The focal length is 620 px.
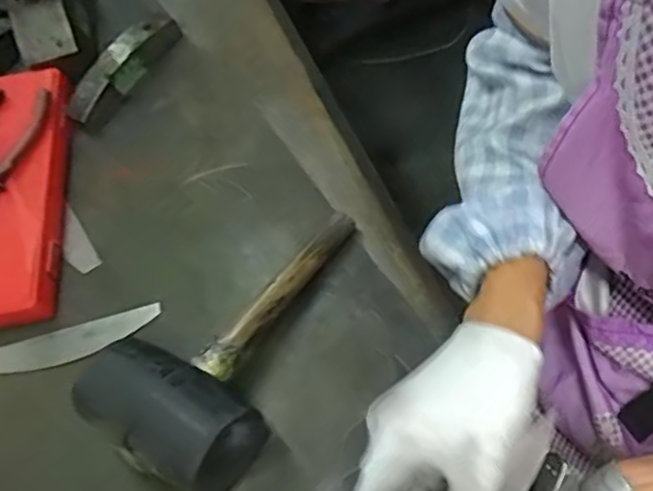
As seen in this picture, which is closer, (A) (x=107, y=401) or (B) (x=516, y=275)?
(B) (x=516, y=275)

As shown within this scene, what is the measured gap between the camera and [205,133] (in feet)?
2.075

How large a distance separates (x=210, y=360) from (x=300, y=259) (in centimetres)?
10.3

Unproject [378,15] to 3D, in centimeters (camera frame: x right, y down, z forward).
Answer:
(15.5, -61.4, 173.7)

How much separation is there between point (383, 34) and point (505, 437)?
1620mm

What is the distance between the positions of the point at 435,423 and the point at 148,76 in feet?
1.693

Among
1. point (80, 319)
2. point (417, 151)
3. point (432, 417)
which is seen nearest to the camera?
point (432, 417)

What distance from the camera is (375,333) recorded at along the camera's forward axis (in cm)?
48.4

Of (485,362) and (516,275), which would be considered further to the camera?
(516,275)

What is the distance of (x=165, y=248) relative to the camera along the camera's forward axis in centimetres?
56.7

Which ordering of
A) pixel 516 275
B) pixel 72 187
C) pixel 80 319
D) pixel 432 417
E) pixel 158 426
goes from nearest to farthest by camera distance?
pixel 432 417 → pixel 516 275 → pixel 158 426 → pixel 80 319 → pixel 72 187

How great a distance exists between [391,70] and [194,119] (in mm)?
1170

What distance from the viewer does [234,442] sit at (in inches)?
16.25

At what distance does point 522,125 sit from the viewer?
0.367 meters

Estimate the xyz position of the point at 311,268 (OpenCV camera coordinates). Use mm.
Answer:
(-8, 19, 502)

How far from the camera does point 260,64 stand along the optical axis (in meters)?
0.665

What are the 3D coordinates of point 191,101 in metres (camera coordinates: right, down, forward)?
(-0.122, -0.136, 0.653)

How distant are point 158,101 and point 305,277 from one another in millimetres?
267

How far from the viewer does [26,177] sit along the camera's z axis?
0.600 meters

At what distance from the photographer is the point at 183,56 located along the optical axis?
683 millimetres

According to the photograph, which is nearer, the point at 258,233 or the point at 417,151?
the point at 258,233

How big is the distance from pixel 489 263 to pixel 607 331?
0.335 ft

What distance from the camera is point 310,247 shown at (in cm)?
51.0
